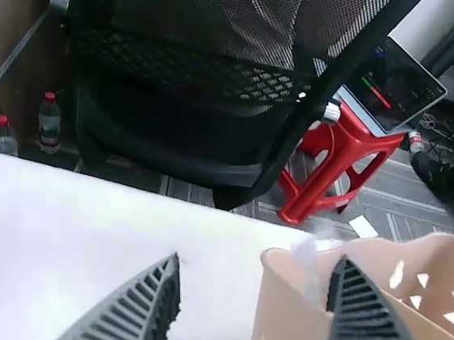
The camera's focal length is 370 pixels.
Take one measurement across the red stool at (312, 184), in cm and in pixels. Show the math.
True size ~ 36.8 cm
Edges: (283, 219), (364, 125)
Size in pixels = sqrt((364 - 283)**2 + (219 - 125)**2) = 124 px
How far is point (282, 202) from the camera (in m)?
1.19
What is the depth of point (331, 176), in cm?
104.6
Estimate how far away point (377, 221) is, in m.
1.39
